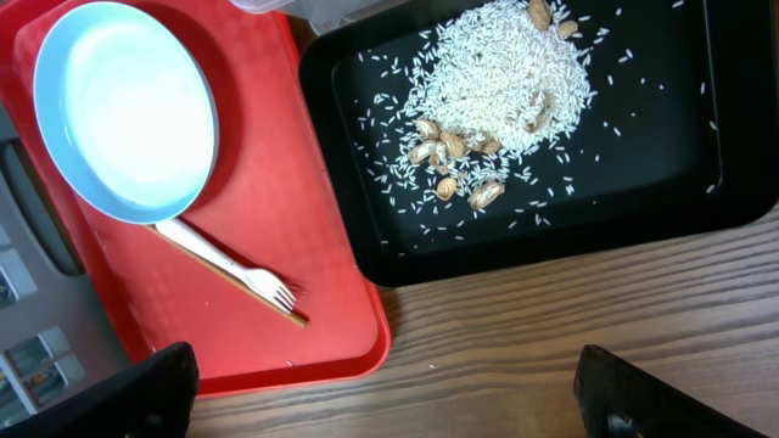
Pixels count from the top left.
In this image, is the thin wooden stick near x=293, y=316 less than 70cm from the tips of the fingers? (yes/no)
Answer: Yes
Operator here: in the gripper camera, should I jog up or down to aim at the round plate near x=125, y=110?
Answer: up
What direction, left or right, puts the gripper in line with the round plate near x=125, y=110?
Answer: left
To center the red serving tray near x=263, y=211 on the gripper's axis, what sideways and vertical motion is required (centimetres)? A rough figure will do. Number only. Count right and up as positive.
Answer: (-11, -7)
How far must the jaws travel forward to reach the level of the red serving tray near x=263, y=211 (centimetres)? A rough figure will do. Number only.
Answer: 25
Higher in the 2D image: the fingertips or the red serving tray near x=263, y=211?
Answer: The red serving tray near x=263, y=211
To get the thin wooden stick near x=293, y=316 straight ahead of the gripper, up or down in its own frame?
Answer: down
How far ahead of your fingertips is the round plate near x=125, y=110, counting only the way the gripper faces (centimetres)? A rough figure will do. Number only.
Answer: 29
